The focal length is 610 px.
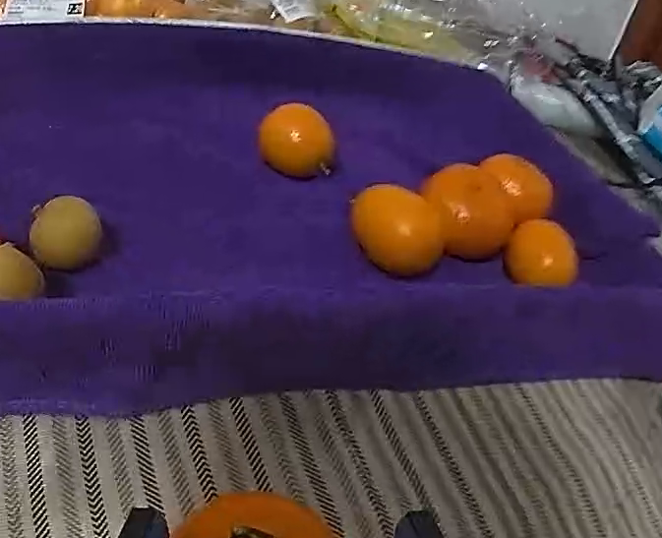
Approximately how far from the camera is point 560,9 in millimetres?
588

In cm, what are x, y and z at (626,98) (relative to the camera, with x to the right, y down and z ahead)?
(25.1, -15.3, 46.1)

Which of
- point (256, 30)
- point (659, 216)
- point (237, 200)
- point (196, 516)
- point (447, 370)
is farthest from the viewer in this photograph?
point (659, 216)

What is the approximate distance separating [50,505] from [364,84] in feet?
0.946

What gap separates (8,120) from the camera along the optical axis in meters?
0.251

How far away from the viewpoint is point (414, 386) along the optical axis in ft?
0.677

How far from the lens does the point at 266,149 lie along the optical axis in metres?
0.264

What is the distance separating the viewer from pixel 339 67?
0.343 m

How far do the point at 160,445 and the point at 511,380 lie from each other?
0.134 meters

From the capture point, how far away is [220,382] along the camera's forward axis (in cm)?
17.4

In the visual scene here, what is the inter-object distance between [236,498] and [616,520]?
147 millimetres

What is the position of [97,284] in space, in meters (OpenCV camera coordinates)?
(-0.078, 0.004, 0.194)

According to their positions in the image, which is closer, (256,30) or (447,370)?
(447,370)

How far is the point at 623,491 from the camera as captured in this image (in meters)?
0.199

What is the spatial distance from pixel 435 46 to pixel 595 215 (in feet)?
0.535

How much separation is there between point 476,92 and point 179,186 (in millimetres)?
212

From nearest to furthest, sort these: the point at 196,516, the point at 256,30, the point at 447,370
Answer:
the point at 196,516 < the point at 447,370 < the point at 256,30

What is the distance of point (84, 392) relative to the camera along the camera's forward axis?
0.511ft

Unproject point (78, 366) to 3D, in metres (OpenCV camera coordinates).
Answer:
(-0.068, 0.025, 0.151)

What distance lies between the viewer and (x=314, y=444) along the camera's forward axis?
0.586ft

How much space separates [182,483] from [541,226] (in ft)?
0.604

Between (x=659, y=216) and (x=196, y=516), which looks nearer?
(x=196, y=516)

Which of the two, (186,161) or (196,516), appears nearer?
(196,516)
